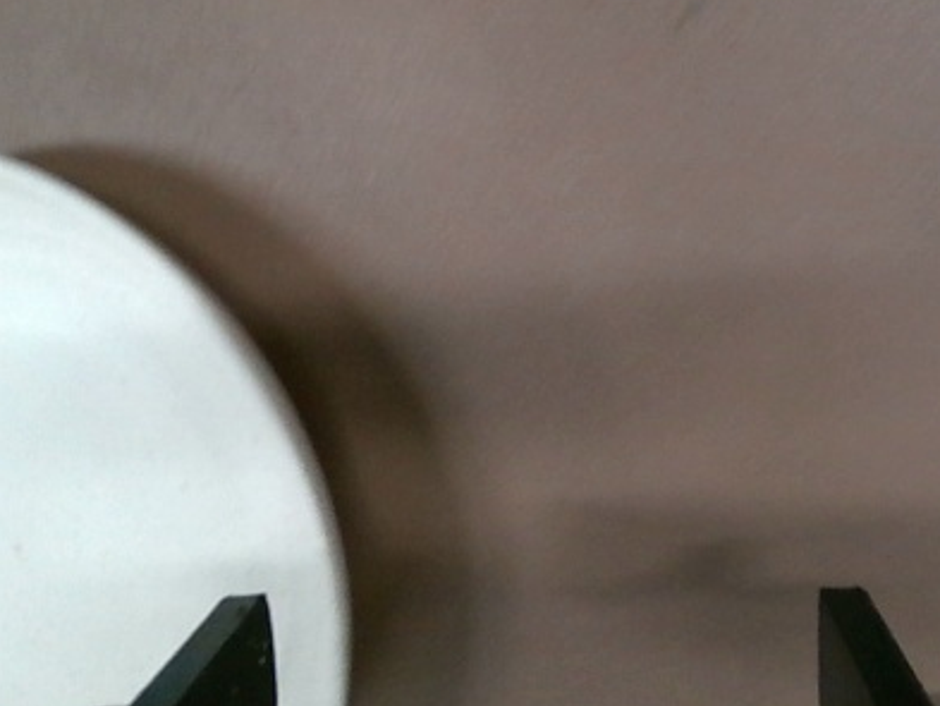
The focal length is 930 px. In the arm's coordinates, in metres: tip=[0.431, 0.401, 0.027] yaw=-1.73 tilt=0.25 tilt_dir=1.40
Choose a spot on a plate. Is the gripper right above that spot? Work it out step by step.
Plate: pixel (32, 487)
Going straight down, the gripper lands at: (589, 544)
Gap right in the picture: about -0.135 m
Gap up in the picture: about 0.004 m
Picture right, in the arm's axes = (cos(yaw), sin(yaw)) = (cos(-1.73), sin(-1.73)) = (-0.159, -0.987)
Picture up, in the arm's axes = (-sin(yaw), cos(yaw)) = (0.987, -0.159)
Move = gap right * picture right + gap up * picture up = -0.135 * (-0.159, -0.987) + 0.004 * (0.987, -0.159) = (0.025, 0.133) m
Target = tip + move = (0.431, 0.401) + (0.025, 0.133) = (0.456, 0.534) m
Distance to move = sqrt(0.025^2 + 0.133^2) = 0.135 m
Lined up (within 0.02 m)? 0.135 >= 0.02, so no
